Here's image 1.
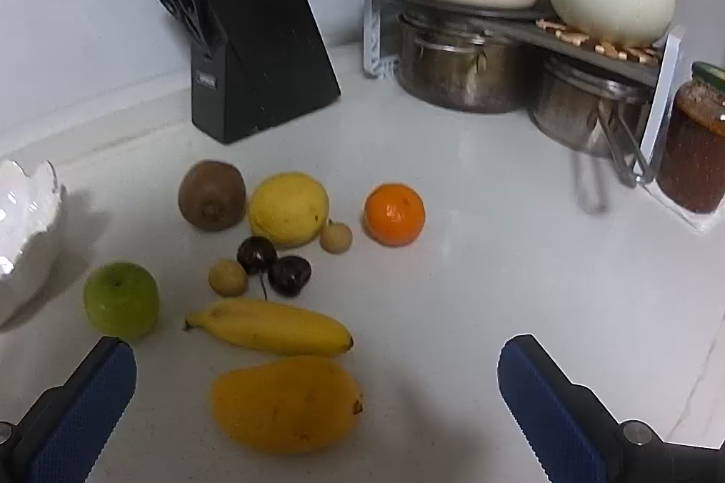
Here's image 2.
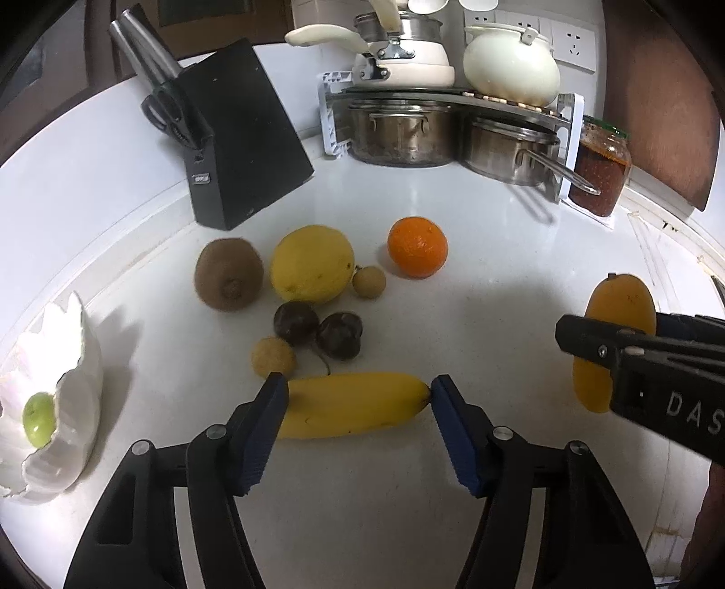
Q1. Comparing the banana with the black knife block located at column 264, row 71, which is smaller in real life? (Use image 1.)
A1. banana

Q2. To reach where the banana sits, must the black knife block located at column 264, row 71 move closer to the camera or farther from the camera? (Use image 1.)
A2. closer

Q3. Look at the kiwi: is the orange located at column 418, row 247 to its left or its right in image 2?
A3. right

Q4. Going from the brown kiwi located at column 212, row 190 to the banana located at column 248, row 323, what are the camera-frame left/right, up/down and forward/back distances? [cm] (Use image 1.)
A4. 4.0 right, 8.1 down, 8.1 back

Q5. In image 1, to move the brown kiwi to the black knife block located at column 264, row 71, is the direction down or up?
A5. up

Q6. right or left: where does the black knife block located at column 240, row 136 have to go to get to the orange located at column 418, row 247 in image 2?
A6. right

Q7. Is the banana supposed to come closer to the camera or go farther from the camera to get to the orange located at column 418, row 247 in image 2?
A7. farther

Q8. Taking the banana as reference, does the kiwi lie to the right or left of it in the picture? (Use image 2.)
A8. left

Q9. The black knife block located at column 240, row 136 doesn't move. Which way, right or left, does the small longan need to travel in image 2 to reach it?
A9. left

